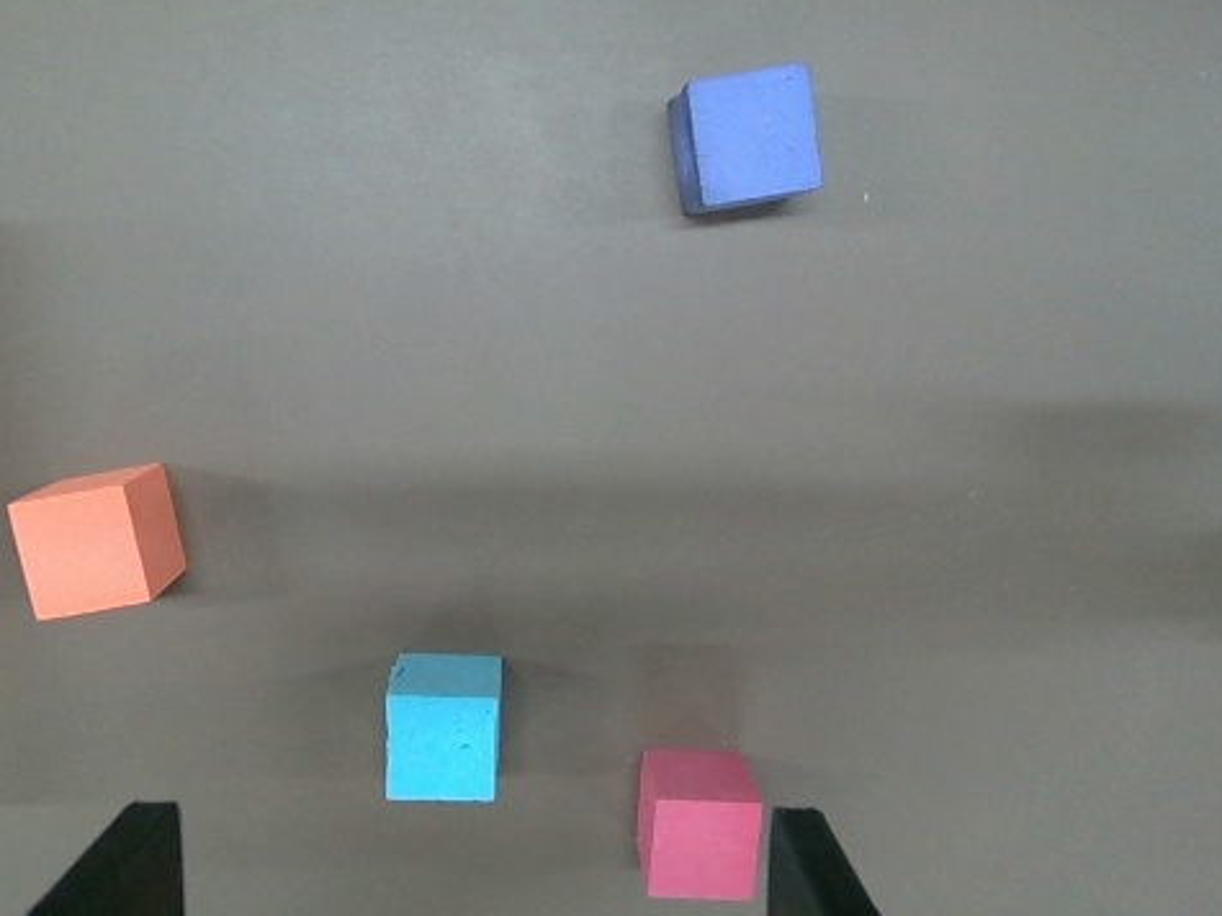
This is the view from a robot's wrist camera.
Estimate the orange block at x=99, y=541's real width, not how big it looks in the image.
around 8.1cm
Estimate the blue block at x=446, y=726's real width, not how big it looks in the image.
around 5.8cm
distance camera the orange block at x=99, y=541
around 49.6cm
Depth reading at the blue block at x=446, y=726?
around 51.3cm
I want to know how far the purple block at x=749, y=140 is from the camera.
around 47.3cm
